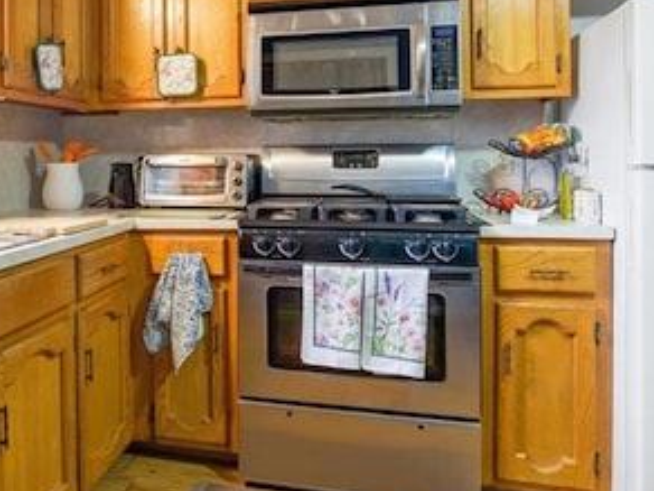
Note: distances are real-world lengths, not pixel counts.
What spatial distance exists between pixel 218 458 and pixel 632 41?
1951 millimetres

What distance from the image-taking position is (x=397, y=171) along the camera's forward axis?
2.71 metres

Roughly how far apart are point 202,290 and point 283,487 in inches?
28.5

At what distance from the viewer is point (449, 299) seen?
85.9 inches

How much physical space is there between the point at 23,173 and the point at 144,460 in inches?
50.1

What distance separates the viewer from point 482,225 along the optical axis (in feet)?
7.20

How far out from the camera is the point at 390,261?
7.09 feet

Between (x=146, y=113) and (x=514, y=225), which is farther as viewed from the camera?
(x=146, y=113)

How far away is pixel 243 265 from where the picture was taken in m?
2.20

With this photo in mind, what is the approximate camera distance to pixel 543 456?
2339mm

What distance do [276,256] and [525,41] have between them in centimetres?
125

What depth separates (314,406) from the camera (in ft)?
7.39

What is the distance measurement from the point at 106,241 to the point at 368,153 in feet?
3.92

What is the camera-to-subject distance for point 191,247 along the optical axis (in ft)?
7.43

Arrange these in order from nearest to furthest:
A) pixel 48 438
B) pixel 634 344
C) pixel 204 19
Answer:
pixel 48 438 → pixel 634 344 → pixel 204 19

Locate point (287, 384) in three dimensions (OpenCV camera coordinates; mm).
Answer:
(-154, 467, 2252)

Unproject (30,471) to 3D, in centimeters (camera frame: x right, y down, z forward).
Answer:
(-78, 59, 159)

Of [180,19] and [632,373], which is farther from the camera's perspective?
[180,19]

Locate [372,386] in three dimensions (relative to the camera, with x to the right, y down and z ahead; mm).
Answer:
(124, 450, 2220)

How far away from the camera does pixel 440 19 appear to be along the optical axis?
7.94 feet

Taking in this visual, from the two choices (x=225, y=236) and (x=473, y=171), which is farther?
(x=473, y=171)

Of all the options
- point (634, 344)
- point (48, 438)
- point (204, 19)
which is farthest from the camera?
point (204, 19)

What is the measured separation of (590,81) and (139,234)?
1684 mm
